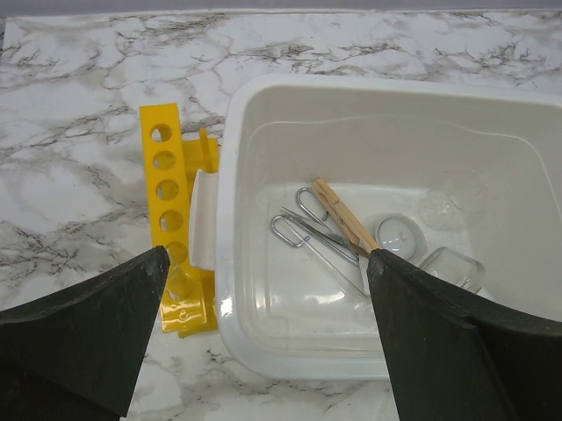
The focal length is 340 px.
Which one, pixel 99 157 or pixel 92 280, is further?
pixel 99 157

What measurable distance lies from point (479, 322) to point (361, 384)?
1.148ft

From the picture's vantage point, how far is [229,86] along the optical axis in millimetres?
486

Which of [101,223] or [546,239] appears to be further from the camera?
[101,223]

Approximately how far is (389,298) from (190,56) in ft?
1.60

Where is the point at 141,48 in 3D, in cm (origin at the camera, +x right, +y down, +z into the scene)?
(-20.4, -24.0, 49.1)

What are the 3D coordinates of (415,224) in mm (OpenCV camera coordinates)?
(168, 13, 434)

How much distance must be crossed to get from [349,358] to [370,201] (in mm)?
264

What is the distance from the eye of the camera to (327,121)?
12.65 inches

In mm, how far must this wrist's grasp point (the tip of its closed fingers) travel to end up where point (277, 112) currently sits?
189

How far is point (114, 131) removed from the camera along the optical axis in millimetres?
443

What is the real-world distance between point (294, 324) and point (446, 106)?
27.2cm

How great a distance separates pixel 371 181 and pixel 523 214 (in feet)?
0.55

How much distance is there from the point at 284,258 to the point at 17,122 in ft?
1.25

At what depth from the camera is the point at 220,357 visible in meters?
0.37

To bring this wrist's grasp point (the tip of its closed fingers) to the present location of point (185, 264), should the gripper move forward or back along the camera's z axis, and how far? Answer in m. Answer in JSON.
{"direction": "forward", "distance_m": 0.160}

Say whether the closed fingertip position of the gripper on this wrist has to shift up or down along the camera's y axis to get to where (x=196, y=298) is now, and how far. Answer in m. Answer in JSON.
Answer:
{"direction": "down", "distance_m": 0.055}

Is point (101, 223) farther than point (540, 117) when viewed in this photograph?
Yes

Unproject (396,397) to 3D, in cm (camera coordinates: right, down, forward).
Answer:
(3.8, 6.2, 11.5)

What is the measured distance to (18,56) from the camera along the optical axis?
0.47m

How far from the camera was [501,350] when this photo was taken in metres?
0.06

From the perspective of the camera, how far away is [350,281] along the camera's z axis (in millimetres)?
412

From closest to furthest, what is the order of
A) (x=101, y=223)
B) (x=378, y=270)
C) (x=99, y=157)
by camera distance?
(x=378, y=270) → (x=101, y=223) → (x=99, y=157)

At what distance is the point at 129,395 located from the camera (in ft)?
0.38

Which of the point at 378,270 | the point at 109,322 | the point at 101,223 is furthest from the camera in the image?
the point at 101,223

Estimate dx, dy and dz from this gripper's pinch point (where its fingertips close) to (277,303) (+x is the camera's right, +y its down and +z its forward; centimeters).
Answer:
(-0.1, 8.4, 24.5)

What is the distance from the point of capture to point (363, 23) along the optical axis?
556 mm
